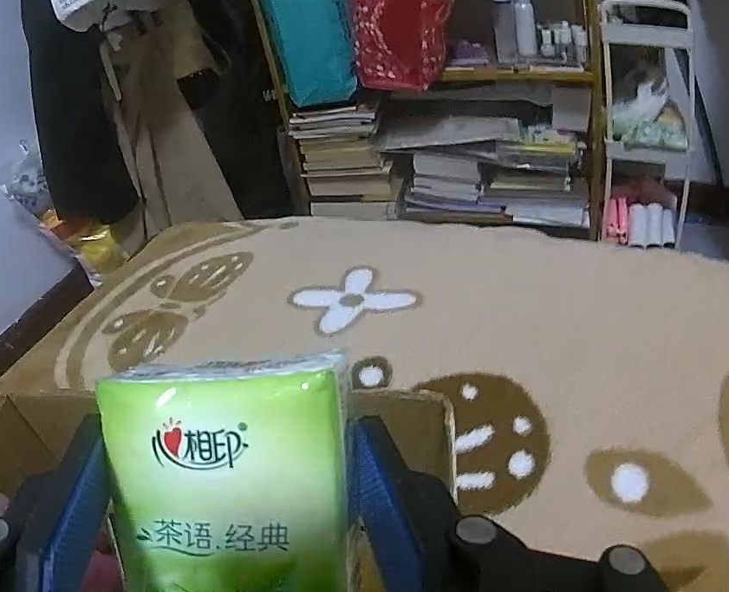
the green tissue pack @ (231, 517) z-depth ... 0.10 meters
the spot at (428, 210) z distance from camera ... 1.19 meters
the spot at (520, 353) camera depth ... 0.39 meters
